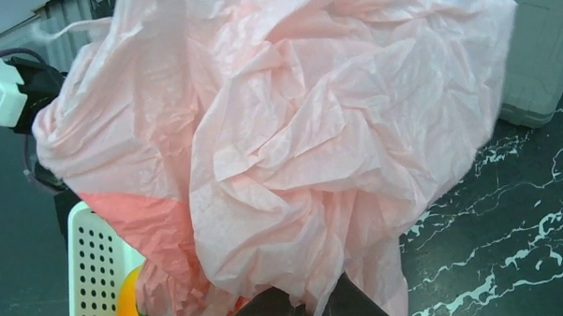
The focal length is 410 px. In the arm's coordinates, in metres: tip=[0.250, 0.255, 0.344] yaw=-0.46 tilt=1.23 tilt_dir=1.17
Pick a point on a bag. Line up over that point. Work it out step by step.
Bag: pixel (270, 116)
Where the gripper would land: (297, 250)
Gap right in the picture ≈ 0.007 m (as if seen from straight overhead; perspective puts the point's pixel left of the landing spot)
Gap up in the picture ≈ 0.018 m
Picture right, in the arm's axes = (cos(yaw), sin(yaw)) = (cos(-0.46), sin(-0.46)) = (0.896, -0.444)
Picture up, in the arm's axes = (-sin(yaw), cos(yaw)) = (0.444, 0.896)
Move = gap right * picture right + gap up * picture up = 0.007 * (0.896, -0.444) + 0.018 * (0.444, 0.896) = (0.014, 0.013) m
Goal = tip + move = (0.250, 0.255) + (0.014, 0.013) = (0.264, 0.268) m
Distance to move = sqrt(0.014^2 + 0.013^2) = 0.019 m
Lined up before the move (within 0.02 m)? 0.019 < 0.02, so yes
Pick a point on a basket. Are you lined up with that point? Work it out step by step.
Basket: pixel (101, 258)
Where the gripper would land: (297, 250)
Gap right in the picture ≈ -0.311 m
Gap up in the picture ≈ 0.073 m
Picture right, in the arm's axes = (cos(yaw), sin(yaw)) = (cos(-0.46), sin(-0.46)) = (0.896, -0.444)
Picture up, in the arm's axes = (-sin(yaw), cos(yaw)) = (0.444, 0.896)
Move = gap right * picture right + gap up * picture up = -0.311 * (0.896, -0.444) + 0.073 * (0.444, 0.896) = (-0.246, 0.203) m
Goal = tip + move = (0.250, 0.255) + (-0.246, 0.203) = (0.004, 0.458) m
Distance to move = sqrt((-0.246)^2 + 0.203^2) = 0.319 m
Lined up (within 0.02 m)? 0.319 >= 0.02, so no
